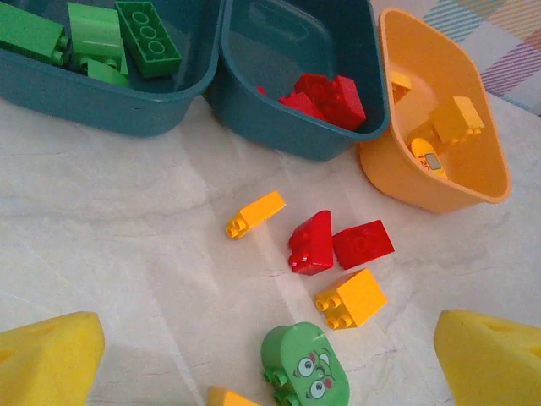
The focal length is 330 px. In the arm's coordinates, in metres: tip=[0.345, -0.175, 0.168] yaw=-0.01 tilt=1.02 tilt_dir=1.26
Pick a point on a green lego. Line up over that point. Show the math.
Green lego: at (305, 372)
Where the gripper would land: (164, 359)
Offset right in the picture ≈ 0.084 m
Offset up in the picture ≈ -0.007 m
Picture right, in the arm's axes = (cos(yaw), sin(yaw)) = (cos(-0.01), sin(-0.01)) = (1.000, -0.010)
Picture up, in the arm's axes = (-sin(yaw), cos(yaw)) = (0.010, 1.000)
Move = offset right × picture right + offset up × picture up = 0.084 × (1.000, -0.010) + (-0.007) × (0.010, 1.000) = (0.084, -0.008) m
New position = tip + move = (0.345, -0.175) + (0.084, -0.008) = (0.429, -0.183) m
Distance to move = √(0.084² + (-0.008)²) = 0.084 m
Lined up to begin with (within 0.02 m)? 0.084 ≥ 0.02, so no
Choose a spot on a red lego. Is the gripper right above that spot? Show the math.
Red lego: at (359, 244)
Where the gripper would land: (164, 359)
Offset right in the picture ≈ 0.146 m
Offset up in the picture ≈ 0.090 m
Picture right, in the arm's axes = (cos(yaw), sin(yaw)) = (cos(-0.01), sin(-0.01)) = (1.000, -0.010)
Picture up, in the arm's axes = (-sin(yaw), cos(yaw)) = (0.010, 1.000)
Move = offset right × picture right + offset up × picture up = 0.146 × (1.000, -0.010) + 0.090 × (0.010, 1.000) = (0.147, 0.089) m
New position = tip + move = (0.345, -0.175) + (0.147, 0.089) = (0.492, -0.086) m
Distance to move = √(0.147² + 0.089²) = 0.172 m
Lined up (within 0.02 m)? 0.172 ≥ 0.02, so no
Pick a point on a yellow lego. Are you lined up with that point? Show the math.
Yellow lego: at (259, 211)
Where the gripper would land: (164, 359)
Offset right in the picture ≈ 0.049 m
Offset up in the picture ≈ 0.098 m
Picture right, in the arm's axes = (cos(yaw), sin(yaw)) = (cos(-0.01), sin(-0.01)) = (1.000, -0.010)
Picture up, in the arm's axes = (-sin(yaw), cos(yaw)) = (0.010, 1.000)
Move = offset right × picture right + offset up × picture up = 0.049 × (1.000, -0.010) + 0.098 × (0.010, 1.000) = (0.050, 0.098) m
New position = tip + move = (0.345, -0.175) + (0.050, 0.098) = (0.395, -0.077) m
Distance to move = √(0.050² + 0.098²) = 0.110 m
Lined up (within 0.02 m)? 0.110 ≥ 0.02, so no
